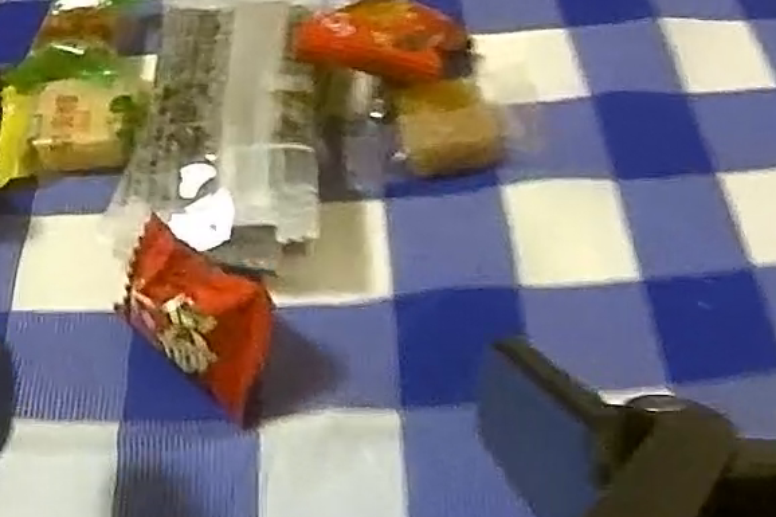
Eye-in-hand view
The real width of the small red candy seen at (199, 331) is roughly 2 cm.
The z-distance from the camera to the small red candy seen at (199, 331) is 18 cm.
